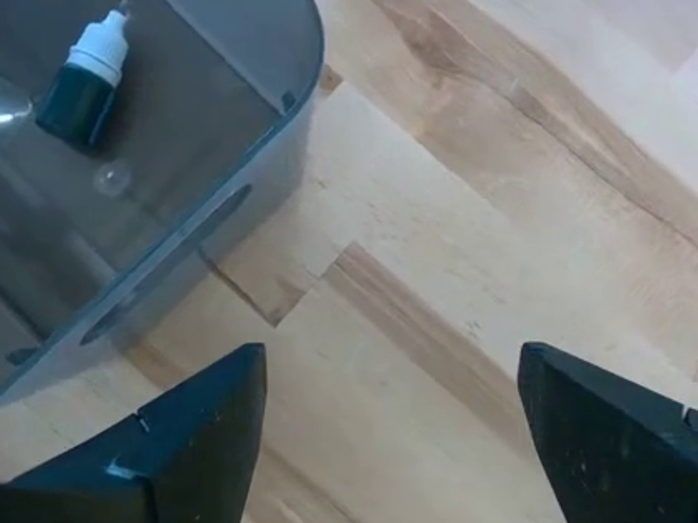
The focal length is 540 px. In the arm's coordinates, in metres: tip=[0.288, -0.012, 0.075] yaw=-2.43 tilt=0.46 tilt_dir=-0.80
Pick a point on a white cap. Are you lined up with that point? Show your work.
White cap: pixel (98, 52)
Going straight down, the gripper lands at: (392, 359)
Error right in the image: about -0.102 m
Error up in the image: about 0.107 m
Image right, in the arm's axes = (cos(yaw), sin(yaw)) = (cos(-2.43), sin(-2.43)) = (-0.757, -0.653)
Image up, in the arm's axes = (-sin(yaw), cos(yaw)) = (0.653, -0.757)
Move = error right * image right + error up * image up = -0.102 * (-0.757, -0.653) + 0.107 * (0.653, -0.757) = (0.147, -0.014) m
New position = tip + move = (0.288, -0.012) + (0.147, -0.014) = (0.435, -0.026) m
Distance to move = sqrt(0.147^2 + (-0.014)^2) = 0.148 m
Lined up (within 0.02 m)? 0.148 >= 0.02, so no
